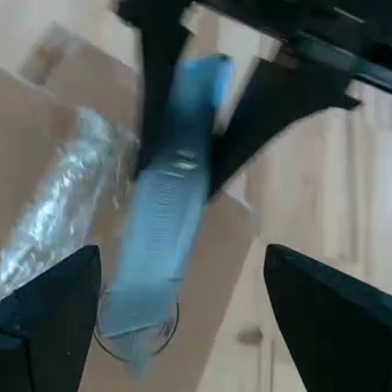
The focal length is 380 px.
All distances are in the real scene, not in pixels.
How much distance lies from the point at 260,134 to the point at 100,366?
22.2cm

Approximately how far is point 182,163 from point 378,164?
1.076 ft

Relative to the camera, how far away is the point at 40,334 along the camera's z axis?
0.196ft

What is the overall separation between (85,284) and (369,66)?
13.4cm

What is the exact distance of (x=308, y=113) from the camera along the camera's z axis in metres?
0.162

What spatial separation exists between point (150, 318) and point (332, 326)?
0.085 meters

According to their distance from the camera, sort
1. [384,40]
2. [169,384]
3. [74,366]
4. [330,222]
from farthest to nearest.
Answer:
[330,222] > [169,384] > [384,40] > [74,366]

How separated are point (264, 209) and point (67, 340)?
0.306m

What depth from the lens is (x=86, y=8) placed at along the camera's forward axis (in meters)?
0.358

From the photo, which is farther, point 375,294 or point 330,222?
point 330,222

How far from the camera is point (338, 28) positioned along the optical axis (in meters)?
0.147

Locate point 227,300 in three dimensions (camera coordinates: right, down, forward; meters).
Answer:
(0.026, 0.091, 0.332)

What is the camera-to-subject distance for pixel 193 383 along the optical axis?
305mm

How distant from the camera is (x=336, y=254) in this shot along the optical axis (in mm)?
380

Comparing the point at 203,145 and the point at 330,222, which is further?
the point at 330,222

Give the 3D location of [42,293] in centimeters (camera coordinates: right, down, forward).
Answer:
(-3.0, 1.9, 7.0)

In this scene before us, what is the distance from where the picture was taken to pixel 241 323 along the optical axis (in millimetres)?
331

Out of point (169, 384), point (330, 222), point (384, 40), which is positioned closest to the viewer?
point (384, 40)

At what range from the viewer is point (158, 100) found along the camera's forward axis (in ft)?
0.510

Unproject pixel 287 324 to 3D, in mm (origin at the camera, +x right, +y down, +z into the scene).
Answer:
(22, 32, 96)

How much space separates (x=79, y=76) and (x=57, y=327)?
1.028 feet

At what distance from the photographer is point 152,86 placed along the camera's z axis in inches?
5.98

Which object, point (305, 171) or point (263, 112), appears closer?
point (263, 112)
